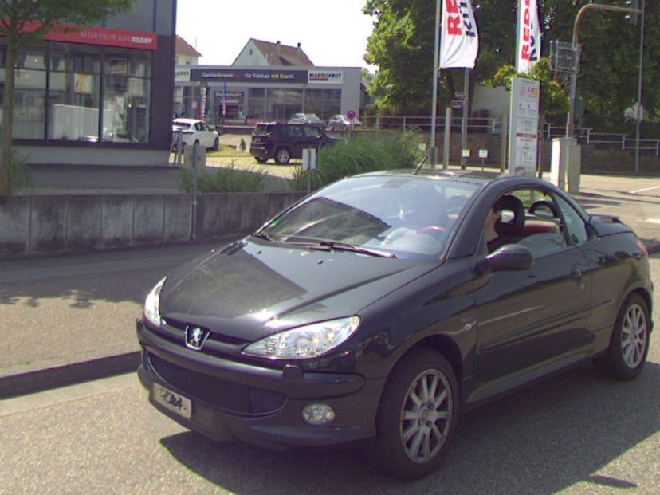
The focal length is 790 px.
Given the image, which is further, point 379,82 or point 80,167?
point 379,82

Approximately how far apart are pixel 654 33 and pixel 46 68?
3931 centimetres

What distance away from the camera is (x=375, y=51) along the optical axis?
5002 cm

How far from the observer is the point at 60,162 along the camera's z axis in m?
20.3

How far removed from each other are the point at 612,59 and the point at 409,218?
1808 inches

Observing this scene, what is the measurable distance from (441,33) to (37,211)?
1165 centimetres

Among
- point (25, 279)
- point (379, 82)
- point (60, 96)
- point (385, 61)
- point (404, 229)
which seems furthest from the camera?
point (379, 82)

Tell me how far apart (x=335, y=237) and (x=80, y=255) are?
18.7 feet

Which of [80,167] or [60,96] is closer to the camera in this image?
[80,167]

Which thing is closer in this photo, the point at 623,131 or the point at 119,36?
the point at 119,36

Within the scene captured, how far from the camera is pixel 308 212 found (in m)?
5.29

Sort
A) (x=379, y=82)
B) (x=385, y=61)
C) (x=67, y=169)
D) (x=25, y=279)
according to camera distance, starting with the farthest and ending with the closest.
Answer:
(x=379, y=82), (x=385, y=61), (x=67, y=169), (x=25, y=279)

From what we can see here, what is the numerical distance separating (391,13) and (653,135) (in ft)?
57.0

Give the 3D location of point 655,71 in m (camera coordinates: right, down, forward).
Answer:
(18.89, -10.13, 48.79)

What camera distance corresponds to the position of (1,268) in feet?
27.2

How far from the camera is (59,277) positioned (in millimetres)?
7859

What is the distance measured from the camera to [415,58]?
49115 mm

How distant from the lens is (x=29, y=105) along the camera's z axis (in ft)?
77.8

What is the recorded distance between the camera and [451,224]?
4819mm

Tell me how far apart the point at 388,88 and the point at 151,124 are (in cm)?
4267

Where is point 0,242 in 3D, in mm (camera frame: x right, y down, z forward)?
(-3843, -35, 8850)

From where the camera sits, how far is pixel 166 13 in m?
21.5

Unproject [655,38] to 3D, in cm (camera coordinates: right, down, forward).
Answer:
(1884, -1189, 4841)
